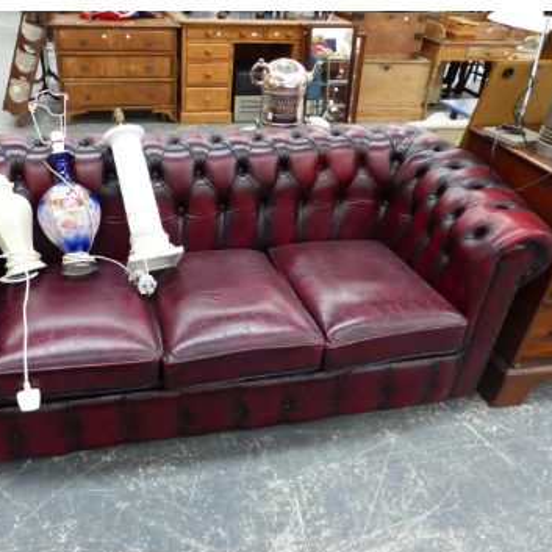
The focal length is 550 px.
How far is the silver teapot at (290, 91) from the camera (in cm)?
221.7
